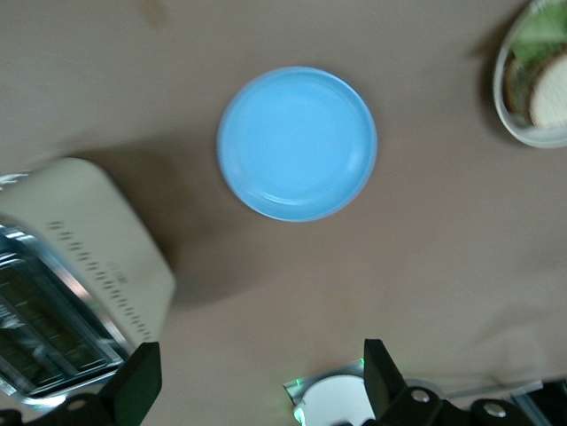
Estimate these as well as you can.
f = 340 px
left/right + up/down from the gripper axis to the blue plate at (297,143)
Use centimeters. Move 2.4 cm right and 13.3 cm up.
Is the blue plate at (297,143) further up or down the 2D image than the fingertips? In the 2D image, the blue plate at (297,143) appears further up.
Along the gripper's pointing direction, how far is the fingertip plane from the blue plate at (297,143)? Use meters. Something like 0.299 m.
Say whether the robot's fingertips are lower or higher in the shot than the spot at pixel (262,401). The robot's fingertips are higher in the shot.
